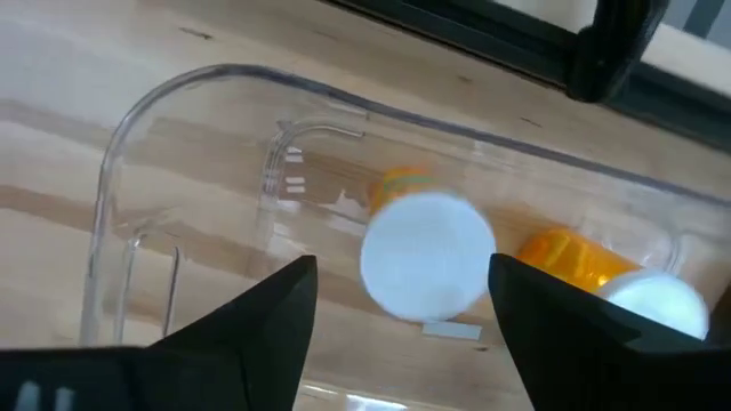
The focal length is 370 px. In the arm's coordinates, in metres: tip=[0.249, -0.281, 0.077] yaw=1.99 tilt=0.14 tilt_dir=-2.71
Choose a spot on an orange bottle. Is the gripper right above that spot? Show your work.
Orange bottle: pixel (564, 255)
Spot straight below the gripper: (394, 206)
Offset right in the image ≈ 0.083 m
Offset up in the image ≈ -0.020 m
Image right, in the arm's axes = (cos(yaw), sin(yaw)) = (cos(1.99), sin(1.99)) = (-0.407, 0.913)
Image up, in the arm's axes = (-sin(yaw), cos(yaw)) = (-0.913, -0.407)
Move = offset right × image right + offset up × image up = 0.083 × (-0.407, 0.913) + (-0.020) × (-0.913, -0.407) = (-0.016, 0.084) m
Target = tip + move = (0.249, -0.281) + (-0.016, 0.084) = (0.233, -0.197) m
Distance to move = √((-0.016)² + 0.084²) = 0.086 m
Lined up (within 0.02 m)? 0.086 ≥ 0.02, so no
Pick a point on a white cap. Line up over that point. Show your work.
White cap: pixel (648, 291)
Spot straight below the gripper: (394, 206)
Offset right in the image ≈ 0.088 m
Offset up in the image ≈ -0.016 m
Image right, in the arm's axes = (cos(yaw), sin(yaw)) = (cos(1.99), sin(1.99)) = (-0.407, 0.913)
Image up, in the arm's axes = (-sin(yaw), cos(yaw)) = (-0.913, -0.407)
Move = offset right × image right + offset up × image up = 0.088 × (-0.407, 0.913) + (-0.016) × (-0.913, -0.407) = (-0.021, 0.087) m
Target = tip + move = (0.249, -0.281) + (-0.021, 0.087) = (0.228, -0.194) m
Distance to move = √((-0.021)² + 0.087²) = 0.089 m
Lined up already (within 0.02 m)? 0.089 ≥ 0.02, so no
